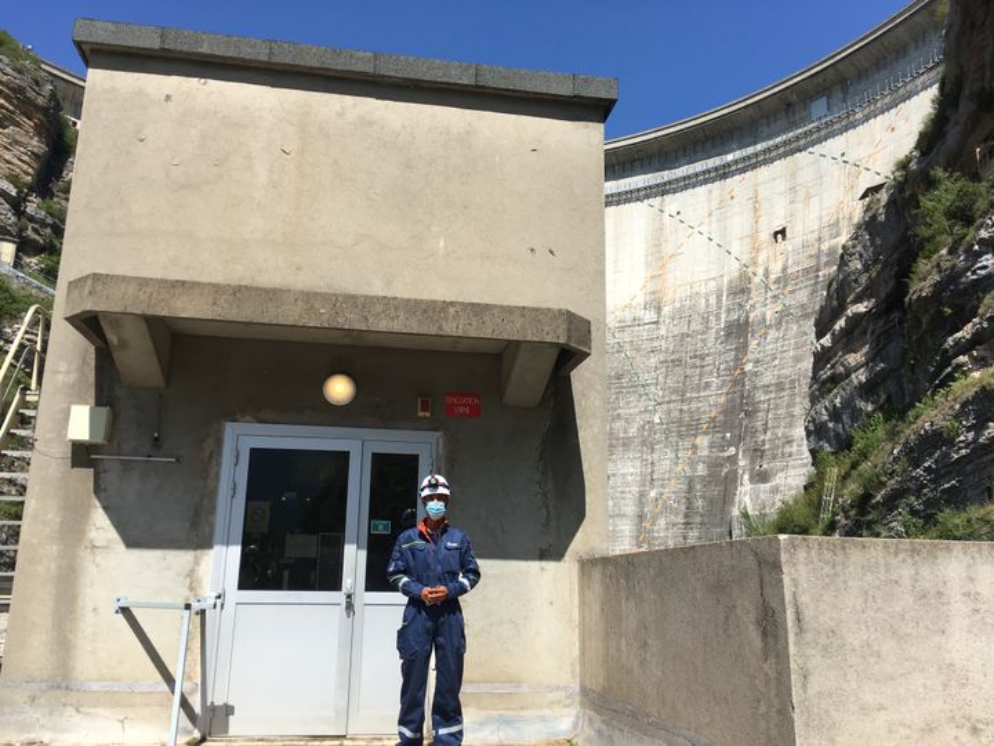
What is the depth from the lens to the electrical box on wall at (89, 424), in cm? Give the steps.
Edges: (67, 424), (111, 424)
True size across the line of sight ~ 30.1 cm
Size in pixels = 111 - 67 = 44 px
Focal length ~ 780 px
Distance = focal length * true size / size in pixels = 780 * 30.1 / 44 = 533.6 cm
